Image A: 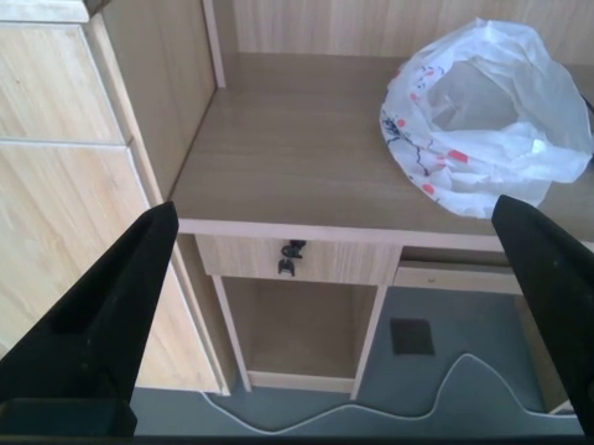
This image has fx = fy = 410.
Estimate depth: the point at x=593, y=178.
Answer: 57.0 centimetres or so.
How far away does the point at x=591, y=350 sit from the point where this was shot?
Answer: I'd estimate 8.4 centimetres.
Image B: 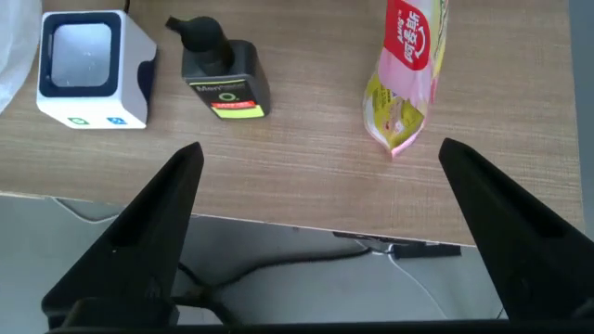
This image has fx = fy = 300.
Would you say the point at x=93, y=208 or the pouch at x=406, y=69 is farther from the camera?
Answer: Looks like the point at x=93, y=208.
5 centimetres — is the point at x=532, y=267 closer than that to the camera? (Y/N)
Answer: N
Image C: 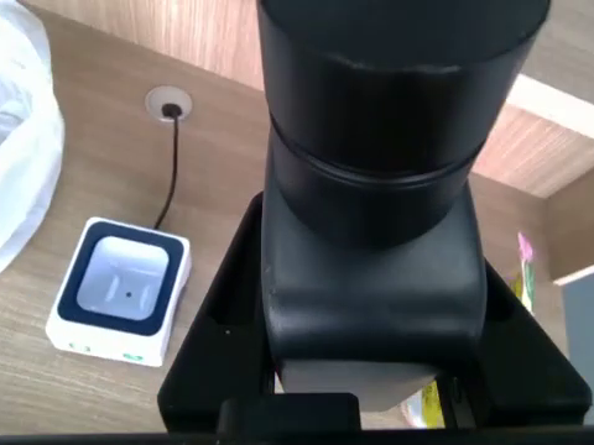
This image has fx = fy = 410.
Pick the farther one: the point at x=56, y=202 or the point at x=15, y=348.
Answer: The point at x=56, y=202 is the farther one.
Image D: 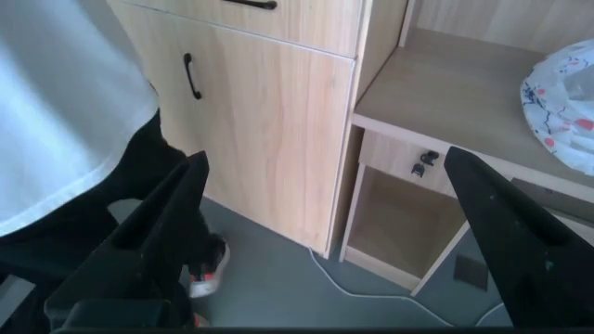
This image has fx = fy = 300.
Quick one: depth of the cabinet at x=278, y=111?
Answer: Roughly 68.9 centimetres.
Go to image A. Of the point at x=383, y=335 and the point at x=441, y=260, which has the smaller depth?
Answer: The point at x=441, y=260 is closer.
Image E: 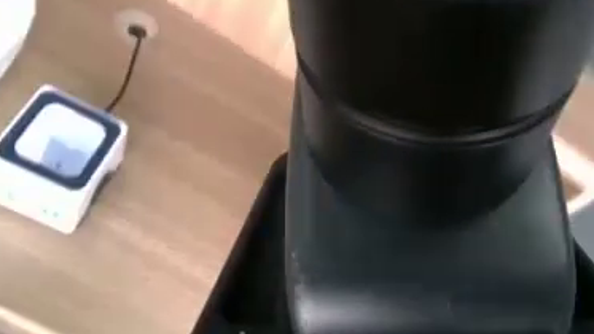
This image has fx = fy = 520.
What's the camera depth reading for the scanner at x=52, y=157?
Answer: Looks like 54.1 centimetres.
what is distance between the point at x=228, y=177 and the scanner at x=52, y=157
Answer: Close to 21.4 centimetres.
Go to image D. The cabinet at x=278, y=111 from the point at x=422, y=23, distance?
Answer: They're about 48.1 centimetres apart.
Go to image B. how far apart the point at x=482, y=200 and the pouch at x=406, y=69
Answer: Approximately 18.8 centimetres.
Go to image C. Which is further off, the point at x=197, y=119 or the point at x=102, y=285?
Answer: The point at x=197, y=119, by depth.
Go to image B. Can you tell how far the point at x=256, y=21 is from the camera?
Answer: It's about 38.5 centimetres away.
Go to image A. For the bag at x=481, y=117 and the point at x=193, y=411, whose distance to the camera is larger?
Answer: I think the point at x=193, y=411.
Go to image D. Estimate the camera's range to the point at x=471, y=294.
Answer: The camera is 101.3 centimetres from the point at x=471, y=294.
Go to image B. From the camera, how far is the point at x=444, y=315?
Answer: Close to 100.2 centimetres.
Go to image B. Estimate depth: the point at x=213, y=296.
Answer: It's about 106.8 centimetres away.
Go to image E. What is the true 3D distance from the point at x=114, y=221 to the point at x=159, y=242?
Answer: About 5.5 centimetres, straight-line.
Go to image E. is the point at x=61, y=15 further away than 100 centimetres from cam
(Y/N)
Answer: N
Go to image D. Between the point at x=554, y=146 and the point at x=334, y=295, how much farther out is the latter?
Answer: Just about 52.1 centimetres.
